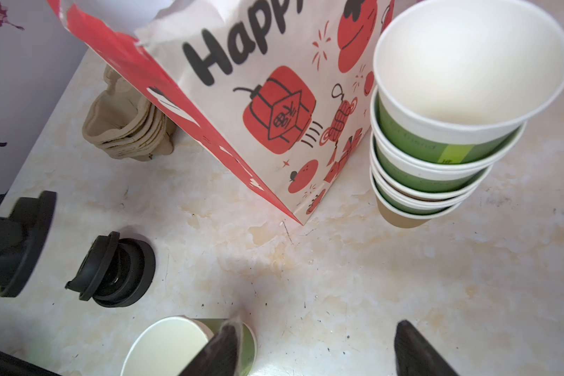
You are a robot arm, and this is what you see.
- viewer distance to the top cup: 6 inches
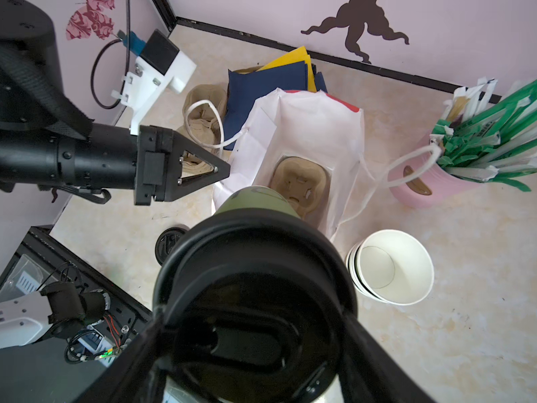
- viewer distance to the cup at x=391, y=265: 14 inches
